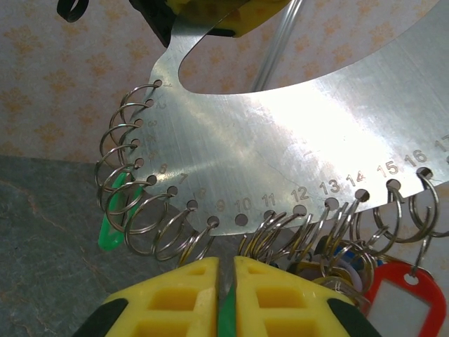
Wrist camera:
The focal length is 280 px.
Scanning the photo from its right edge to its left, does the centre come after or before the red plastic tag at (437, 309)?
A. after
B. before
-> A
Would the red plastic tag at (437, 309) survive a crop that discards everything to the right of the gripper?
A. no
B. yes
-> A
